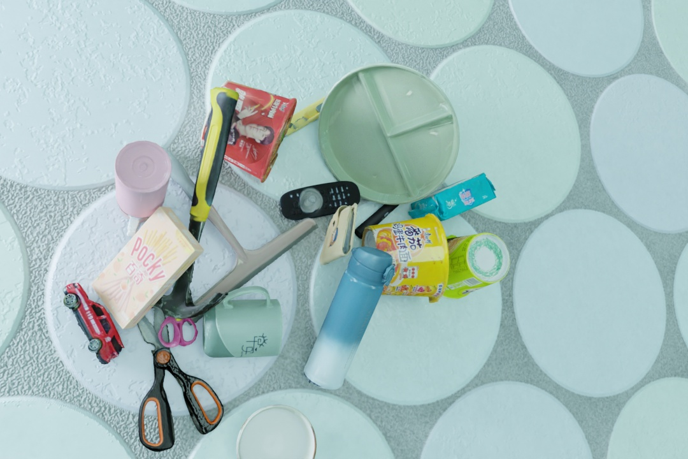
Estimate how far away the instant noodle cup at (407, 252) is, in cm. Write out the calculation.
Edges: (361, 245), (448, 245)
Physical size across the line of sight ≈ 13.8 cm
Apparent size = 448 - 361 = 87 px
Focal length ≈ 580 px
Distance = focal length × physical size / apparent size = 580 × 13.8 / 87 = 92.0 cm
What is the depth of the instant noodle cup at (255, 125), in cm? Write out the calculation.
Edges: (260, 89), (260, 182)
Physical size across the line of sight ≈ 13.9 cm
Apparent size = 182 - 89 = 93 px
Distance = focal length × physical size / apparent size = 580 × 13.9 / 93 = 86.7 cm
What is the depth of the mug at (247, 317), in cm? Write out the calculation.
Edges: (202, 321), (282, 321)
Physical size across the line of sight ≈ 11.4 cm
Apparent size = 282 - 202 = 80 px
Distance = focal length × physical size / apparent size = 580 × 11.4 / 80 = 82.7 cm
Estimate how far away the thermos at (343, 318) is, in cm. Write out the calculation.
Edges: (378, 249), (321, 387)
Physical size across the line of sight ≈ 21.9 cm
Apparent size = √((378 - 321)² + (387 - 249)²) = 149 px
Distance = focal length × physical size / apparent size = 580 × 21.9 / 149 = 85.2 cm
